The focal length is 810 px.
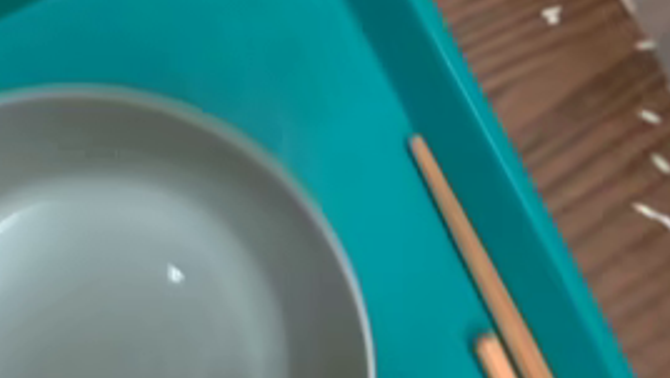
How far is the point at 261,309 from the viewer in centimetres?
19.4

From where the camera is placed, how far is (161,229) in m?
0.197

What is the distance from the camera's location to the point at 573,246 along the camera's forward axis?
0.232 metres

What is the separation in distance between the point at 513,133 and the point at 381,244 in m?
0.050

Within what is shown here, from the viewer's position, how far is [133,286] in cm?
19.7

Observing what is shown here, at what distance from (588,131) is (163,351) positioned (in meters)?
0.133

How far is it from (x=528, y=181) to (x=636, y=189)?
1.73 inches

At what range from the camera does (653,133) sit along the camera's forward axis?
0.790ft

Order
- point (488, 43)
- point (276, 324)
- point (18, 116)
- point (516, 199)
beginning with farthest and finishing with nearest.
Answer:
point (488, 43), point (516, 199), point (276, 324), point (18, 116)

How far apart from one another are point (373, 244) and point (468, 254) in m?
0.025

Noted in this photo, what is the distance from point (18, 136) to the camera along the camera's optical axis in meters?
0.169

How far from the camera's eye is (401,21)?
0.709ft

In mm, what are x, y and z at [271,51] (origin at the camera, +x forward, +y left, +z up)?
(220, 17, 36)

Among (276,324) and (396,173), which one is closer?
(276,324)

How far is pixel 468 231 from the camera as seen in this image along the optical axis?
0.219m

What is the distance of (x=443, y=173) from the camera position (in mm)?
222

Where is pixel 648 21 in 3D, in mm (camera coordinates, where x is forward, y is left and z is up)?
(235, -87, 46)

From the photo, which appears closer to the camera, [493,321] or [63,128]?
[63,128]

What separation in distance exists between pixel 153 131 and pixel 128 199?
0.027 meters

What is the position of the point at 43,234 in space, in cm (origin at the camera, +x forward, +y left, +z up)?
(19.3, 7.1, -1.1)

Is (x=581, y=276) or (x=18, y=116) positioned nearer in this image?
(x=18, y=116)

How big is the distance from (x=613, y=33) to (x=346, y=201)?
93 millimetres

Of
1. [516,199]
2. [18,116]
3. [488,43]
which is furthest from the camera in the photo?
[488,43]
